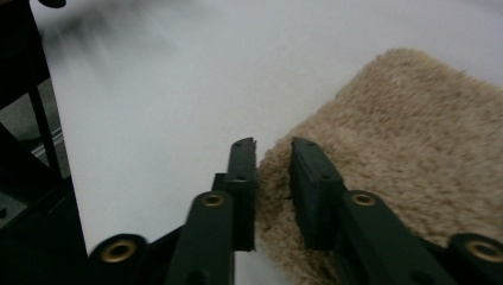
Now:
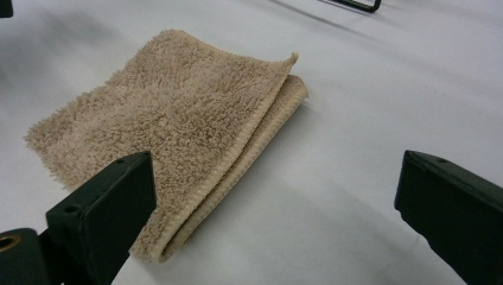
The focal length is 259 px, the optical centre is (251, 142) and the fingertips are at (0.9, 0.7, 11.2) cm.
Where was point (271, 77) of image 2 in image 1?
out of view
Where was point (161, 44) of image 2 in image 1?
[396, 70]
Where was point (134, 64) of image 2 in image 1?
[362, 97]
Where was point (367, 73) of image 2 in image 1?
out of view
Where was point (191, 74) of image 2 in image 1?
[471, 130]
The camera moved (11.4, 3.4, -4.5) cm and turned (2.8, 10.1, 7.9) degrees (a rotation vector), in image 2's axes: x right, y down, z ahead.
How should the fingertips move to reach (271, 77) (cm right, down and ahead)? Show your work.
Same point in image 1: out of view, so can't triangulate
Depth by eye ≈ 14.8 cm
Right of the camera = (x - centre x) · depth / focal length = (271 - 251) · 14.8 / 259 = 1.1 cm
Down from the camera = (y - centre y) · depth / focal length = (77 - 142) · 14.8 / 259 = -3.7 cm
Offset = (right, down, depth) - fingertips = (1.1, -3.7, 14.8) - (0.9, 0.7, 11.2) = (0.2, -4.4, 3.6) cm
Between the fingers? no
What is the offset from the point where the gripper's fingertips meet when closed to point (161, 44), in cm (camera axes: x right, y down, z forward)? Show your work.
Same point in image 1: (396, 70)
Lens distortion: small
Corrected for the turn = (396, 70) rotated by (-2.8, -10.1, -7.9) degrees = (330, 74)
Parallax in x = 330 - 161 = 169 px
Pixels from centre = 330 - 251 = 79 px
Depth = (focal length · move right - pixels from centre · move ahead) / parallax = (259 · 11.4 - 79 · (-4.5)) / 169 = (2952.6 - (-355.5)) / 169 = 3308.1 / 169 = 19.6 cm
Right of the camera = (x - centre x) · depth / focal length = (161 - 251) · 19.6 / 259 = -6.8 cm
Down from the camera = (y - centre y) · depth / focal length = (44 - 142) · 19.6 / 259 = -7.4 cm
Offset = (right, down, depth) - fingertips = (-6.8, -7.4, 19.6) - (0.9, 0.7, 11.2) = (-7.7, -8.1, 8.4) cm
Between the fingers? no
